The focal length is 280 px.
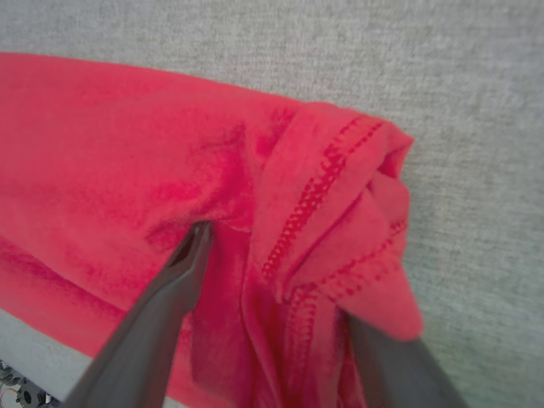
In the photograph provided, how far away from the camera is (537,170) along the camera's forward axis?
0.076 meters

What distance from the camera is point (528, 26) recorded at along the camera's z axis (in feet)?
0.239

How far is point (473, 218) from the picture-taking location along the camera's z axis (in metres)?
0.082

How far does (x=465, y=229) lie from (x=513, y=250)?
1.4 cm

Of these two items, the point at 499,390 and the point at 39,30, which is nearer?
the point at 499,390

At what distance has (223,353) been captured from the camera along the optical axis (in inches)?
4.22

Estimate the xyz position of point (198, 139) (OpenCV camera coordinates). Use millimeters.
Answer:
(-27, -23, 99)

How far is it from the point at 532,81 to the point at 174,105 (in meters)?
0.107

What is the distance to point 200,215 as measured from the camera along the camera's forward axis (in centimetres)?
10.2

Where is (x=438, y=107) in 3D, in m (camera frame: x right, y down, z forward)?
(0.047, -0.027, 0.081)

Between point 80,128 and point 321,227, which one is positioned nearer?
point 321,227

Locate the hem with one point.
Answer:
(335,170)

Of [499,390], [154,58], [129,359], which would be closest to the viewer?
[129,359]

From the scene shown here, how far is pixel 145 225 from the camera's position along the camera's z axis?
4.34 inches

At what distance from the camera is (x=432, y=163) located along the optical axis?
8.3cm

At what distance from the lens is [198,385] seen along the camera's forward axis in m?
0.111

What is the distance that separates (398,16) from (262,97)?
0.150ft

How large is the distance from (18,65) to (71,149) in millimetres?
61
